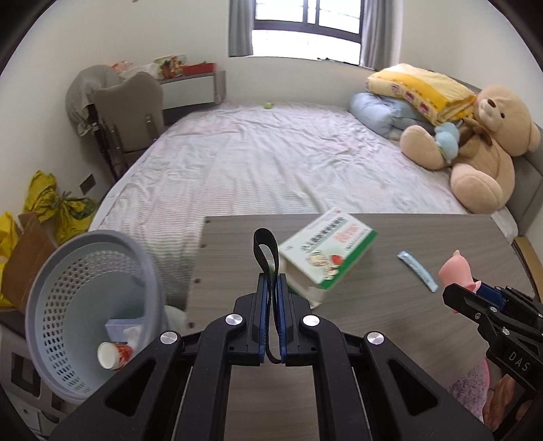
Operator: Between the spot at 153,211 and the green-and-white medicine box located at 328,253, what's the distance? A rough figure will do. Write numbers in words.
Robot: seventeen inches
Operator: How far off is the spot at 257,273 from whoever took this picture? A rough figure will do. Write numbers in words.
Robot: ten inches
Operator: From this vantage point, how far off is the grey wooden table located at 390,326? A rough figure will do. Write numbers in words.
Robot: eight inches
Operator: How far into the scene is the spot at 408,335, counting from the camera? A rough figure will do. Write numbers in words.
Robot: seven inches
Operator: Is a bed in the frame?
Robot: yep
